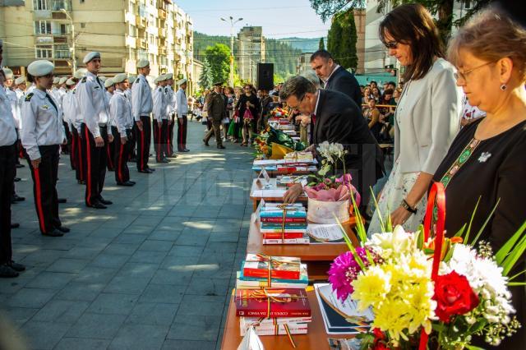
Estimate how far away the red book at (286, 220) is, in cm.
273.6
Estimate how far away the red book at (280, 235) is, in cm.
273.0
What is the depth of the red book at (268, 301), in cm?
179.9
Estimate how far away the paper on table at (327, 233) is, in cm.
288.7
